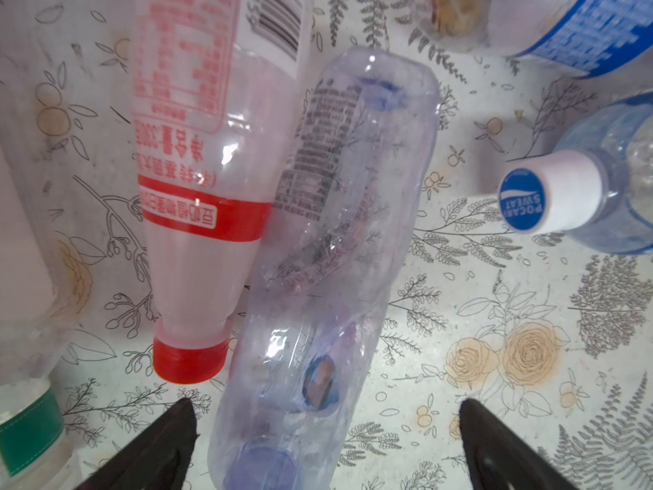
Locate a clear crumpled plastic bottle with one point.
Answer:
[342, 211]

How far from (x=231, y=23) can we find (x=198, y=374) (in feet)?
0.37

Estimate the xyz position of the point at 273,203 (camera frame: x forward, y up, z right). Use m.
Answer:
(0.101, 0.014, -0.019)

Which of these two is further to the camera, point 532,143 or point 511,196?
point 532,143

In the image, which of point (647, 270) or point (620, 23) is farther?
point (647, 270)

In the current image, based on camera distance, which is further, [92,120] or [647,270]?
[647,270]

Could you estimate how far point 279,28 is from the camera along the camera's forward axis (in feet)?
0.27

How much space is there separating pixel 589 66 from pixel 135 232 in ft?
0.69

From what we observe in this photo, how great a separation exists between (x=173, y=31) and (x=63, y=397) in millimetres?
161

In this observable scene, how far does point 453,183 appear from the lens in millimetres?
146

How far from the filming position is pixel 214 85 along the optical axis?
0.08 meters

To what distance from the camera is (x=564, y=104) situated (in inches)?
5.83

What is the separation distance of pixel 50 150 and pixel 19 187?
0.066 ft

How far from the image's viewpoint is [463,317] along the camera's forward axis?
0.509 ft

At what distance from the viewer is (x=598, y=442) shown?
7.00 inches

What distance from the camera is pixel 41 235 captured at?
12.5 centimetres

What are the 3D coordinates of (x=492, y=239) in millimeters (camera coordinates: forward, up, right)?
(152, 3, 93)

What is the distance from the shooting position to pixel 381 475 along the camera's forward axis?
159 mm
